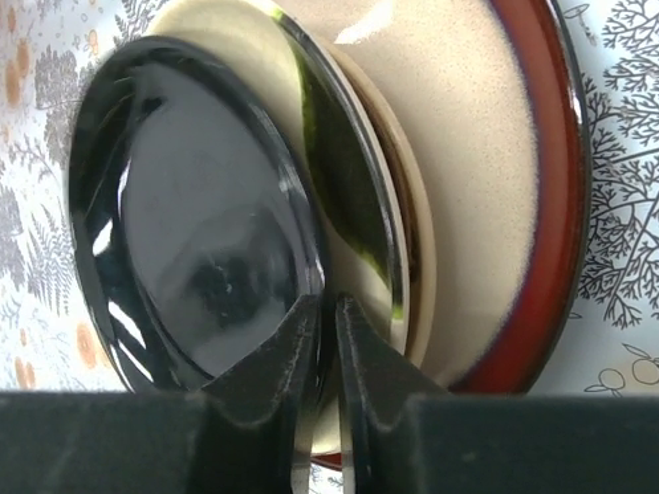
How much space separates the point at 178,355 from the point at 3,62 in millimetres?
397

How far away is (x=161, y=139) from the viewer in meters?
0.19

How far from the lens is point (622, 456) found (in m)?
0.03

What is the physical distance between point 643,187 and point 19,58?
47.4cm

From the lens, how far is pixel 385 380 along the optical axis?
0.280ft

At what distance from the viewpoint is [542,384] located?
151 millimetres

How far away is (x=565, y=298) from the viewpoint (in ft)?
0.39

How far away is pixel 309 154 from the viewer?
0.483ft

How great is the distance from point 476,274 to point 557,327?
0.101 ft

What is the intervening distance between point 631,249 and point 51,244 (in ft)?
1.42

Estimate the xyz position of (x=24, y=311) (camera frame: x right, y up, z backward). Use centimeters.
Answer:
(-30.4, -6.5, -51.8)

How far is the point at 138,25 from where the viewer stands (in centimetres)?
28.4

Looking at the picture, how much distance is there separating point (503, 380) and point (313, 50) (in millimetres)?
104

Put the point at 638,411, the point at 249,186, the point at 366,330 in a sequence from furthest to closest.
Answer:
the point at 249,186 > the point at 366,330 > the point at 638,411

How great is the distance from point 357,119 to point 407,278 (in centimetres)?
4.3

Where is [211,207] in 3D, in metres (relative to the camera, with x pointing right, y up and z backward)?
(-0.042, 0.014, -0.184)

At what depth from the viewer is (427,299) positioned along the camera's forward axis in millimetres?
143

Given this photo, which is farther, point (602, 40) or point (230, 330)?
point (230, 330)

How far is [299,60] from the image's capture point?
0.475 feet

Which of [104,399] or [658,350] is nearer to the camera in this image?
[104,399]

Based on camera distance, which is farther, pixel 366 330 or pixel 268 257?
pixel 268 257

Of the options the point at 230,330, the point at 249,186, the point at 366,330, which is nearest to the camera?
the point at 366,330

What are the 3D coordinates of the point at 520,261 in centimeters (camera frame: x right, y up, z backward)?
(5.1, -0.4, -13.8)
